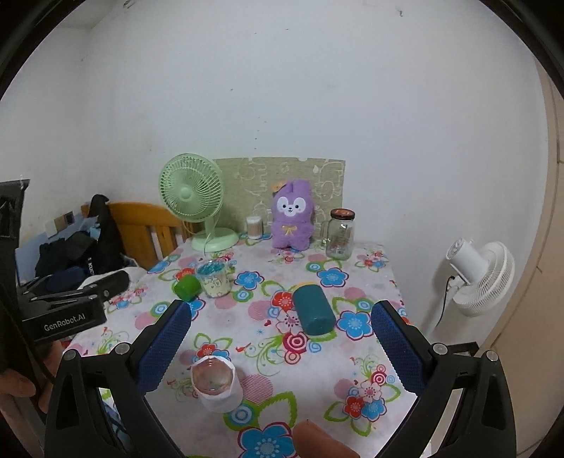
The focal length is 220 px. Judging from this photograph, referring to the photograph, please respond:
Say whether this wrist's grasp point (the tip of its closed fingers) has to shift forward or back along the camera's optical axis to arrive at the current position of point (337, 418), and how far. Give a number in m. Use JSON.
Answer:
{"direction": "forward", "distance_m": 0.096}

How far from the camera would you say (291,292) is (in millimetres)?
505

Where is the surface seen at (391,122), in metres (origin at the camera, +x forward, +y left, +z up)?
(0.564, -0.362, 0.384)

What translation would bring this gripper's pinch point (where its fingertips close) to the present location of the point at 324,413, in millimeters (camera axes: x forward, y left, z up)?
(106, -62, -214)

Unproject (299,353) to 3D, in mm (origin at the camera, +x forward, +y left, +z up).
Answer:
(343, -32, -199)

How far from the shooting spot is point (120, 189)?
87.9cm

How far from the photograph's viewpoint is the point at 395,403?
0.751 ft

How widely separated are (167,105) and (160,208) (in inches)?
17.56

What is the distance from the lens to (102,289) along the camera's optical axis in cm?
12.3

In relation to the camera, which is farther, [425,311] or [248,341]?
[425,311]

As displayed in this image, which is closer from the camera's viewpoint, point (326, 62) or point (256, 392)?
point (256, 392)

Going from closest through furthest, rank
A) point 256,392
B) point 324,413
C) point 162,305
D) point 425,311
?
point 324,413 → point 256,392 → point 162,305 → point 425,311

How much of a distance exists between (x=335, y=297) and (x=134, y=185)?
99.1 centimetres

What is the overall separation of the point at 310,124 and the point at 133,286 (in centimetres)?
73.1

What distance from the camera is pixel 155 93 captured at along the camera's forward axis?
652 mm

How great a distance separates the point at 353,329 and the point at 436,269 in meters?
0.604

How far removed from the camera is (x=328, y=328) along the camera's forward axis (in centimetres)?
37.6

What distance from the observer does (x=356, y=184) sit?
2.222ft

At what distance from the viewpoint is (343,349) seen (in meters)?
0.346

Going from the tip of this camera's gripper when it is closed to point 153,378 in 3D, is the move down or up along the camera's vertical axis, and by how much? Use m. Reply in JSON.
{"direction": "down", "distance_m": 0.019}

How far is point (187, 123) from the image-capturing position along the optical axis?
693mm

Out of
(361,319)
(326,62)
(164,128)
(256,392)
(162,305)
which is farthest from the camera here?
(164,128)

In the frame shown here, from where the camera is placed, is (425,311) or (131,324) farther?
(425,311)

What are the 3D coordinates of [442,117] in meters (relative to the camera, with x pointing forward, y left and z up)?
(0.503, -0.560, 0.426)

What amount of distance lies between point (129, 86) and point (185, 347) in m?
1.120

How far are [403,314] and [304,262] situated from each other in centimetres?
31.4

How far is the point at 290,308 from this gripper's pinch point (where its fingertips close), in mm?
347
